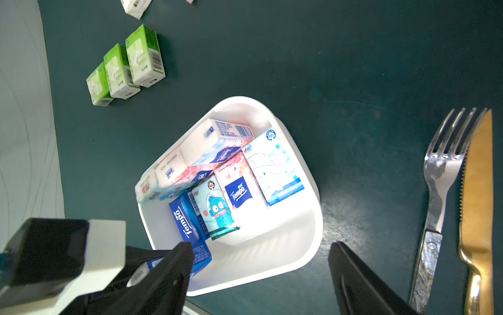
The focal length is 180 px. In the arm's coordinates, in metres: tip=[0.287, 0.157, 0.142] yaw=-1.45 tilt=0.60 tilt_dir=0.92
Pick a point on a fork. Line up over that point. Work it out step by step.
Fork: pixel (442, 163)
Going straight down, the gripper lands at: (304, 198)
Offset right in the image ≈ 0.119 m
Offset up in the image ≈ 0.042 m
Image right, in the arm's axes = (cos(yaw), sin(yaw)) = (cos(-1.45), sin(-1.45)) = (0.121, -0.993)
Image up, in the arm's axes = (-sin(yaw), cos(yaw)) = (0.993, 0.121)
Move = offset right * image right + offset up * image up = 0.119 * (0.121, -0.993) + 0.042 * (0.993, 0.121) = (0.056, -0.113) m
Target = tip + move = (0.287, 0.157) + (0.056, -0.113) = (0.343, 0.044) m
Distance to move = sqrt(0.056^2 + (-0.113)^2) = 0.126 m
Lined up before moving (within 0.02 m)? 0.126 >= 0.02, so no
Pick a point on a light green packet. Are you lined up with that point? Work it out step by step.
Light green packet: pixel (123, 88)
Going straight down, the gripper lands at: (304, 198)
Offset right in the image ≈ -0.317 m
Offset up in the image ≈ 0.148 m
Image right, in the arm's axes = (cos(yaw), sin(yaw)) = (cos(-1.45), sin(-1.45)) = (0.121, -0.993)
Image up, in the arm's axes = (-sin(yaw), cos(yaw)) = (0.993, 0.121)
Move = offset right * image right + offset up * image up = -0.317 * (0.121, -0.993) + 0.148 * (0.993, 0.121) = (0.109, 0.333) m
Target = tip + move = (0.287, 0.157) + (0.109, 0.333) = (0.396, 0.490) m
Distance to move = sqrt(0.109^2 + 0.333^2) = 0.350 m
Lined up (within 0.02 m)? 0.350 >= 0.02, so no
